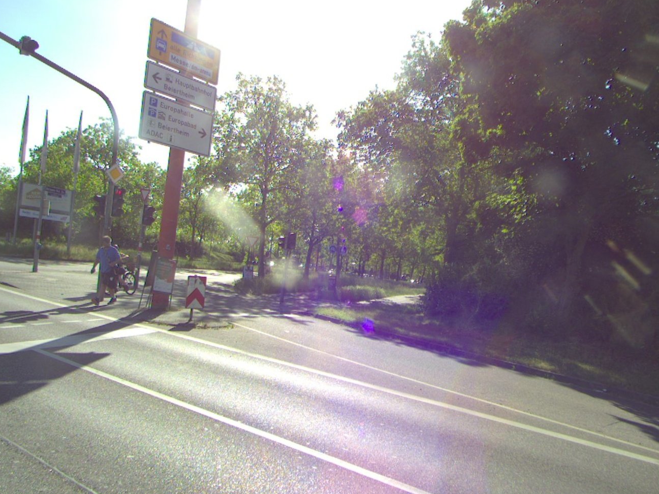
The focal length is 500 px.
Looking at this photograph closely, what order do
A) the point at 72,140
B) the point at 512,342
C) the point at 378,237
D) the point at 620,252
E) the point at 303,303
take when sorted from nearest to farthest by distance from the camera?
the point at 512,342
the point at 620,252
the point at 303,303
the point at 378,237
the point at 72,140

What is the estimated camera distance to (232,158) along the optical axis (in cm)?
3696

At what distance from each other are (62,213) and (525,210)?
33353mm

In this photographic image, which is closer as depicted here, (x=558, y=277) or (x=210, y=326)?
(x=210, y=326)

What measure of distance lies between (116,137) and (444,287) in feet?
107

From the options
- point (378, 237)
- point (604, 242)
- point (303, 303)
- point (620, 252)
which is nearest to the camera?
point (604, 242)

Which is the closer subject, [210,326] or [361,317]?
[210,326]

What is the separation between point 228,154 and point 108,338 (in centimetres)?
2759

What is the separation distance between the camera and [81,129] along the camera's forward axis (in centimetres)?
3632

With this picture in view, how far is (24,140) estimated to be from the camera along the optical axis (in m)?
34.2

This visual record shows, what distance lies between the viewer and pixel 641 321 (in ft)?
40.4

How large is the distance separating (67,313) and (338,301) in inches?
603

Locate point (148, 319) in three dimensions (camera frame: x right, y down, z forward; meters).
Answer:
(-4.24, 1.65, 11.82)

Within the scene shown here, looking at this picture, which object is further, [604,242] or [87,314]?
[604,242]

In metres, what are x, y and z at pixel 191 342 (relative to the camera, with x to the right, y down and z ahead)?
(-2.53, 1.70, 9.20)

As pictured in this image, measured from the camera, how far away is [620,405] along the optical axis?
842cm

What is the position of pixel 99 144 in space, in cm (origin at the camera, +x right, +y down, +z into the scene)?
(-1827, -781, 4102)

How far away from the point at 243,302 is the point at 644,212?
1423 cm

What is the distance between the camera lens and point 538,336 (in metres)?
13.8

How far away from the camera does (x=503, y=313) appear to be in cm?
1539

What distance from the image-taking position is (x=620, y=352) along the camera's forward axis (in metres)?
11.8

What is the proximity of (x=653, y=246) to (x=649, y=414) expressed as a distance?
8.29m

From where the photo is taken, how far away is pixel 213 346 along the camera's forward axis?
9.15 metres
